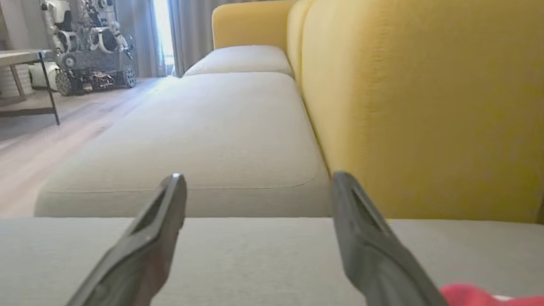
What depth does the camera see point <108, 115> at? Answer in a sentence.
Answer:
The camera's distance to point <108, 115> comes out to 237 cm.
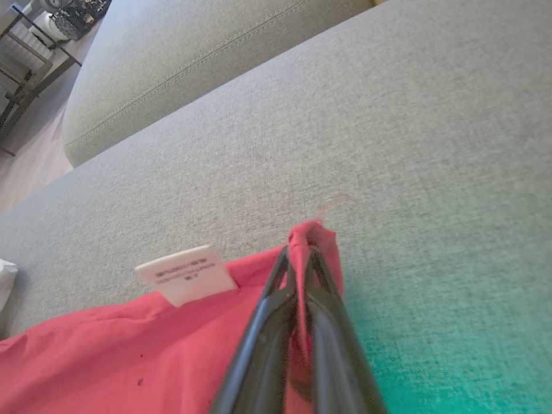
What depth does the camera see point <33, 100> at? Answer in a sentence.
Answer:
The camera's distance to point <33, 100> comes out to 227 cm.
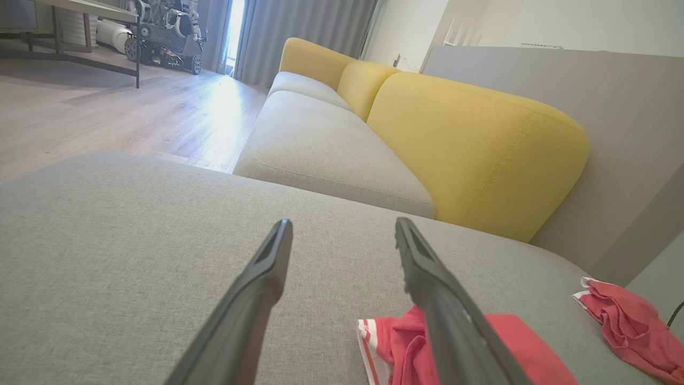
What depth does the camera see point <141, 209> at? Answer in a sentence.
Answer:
The camera's distance to point <141, 209> comes out to 29 cm.
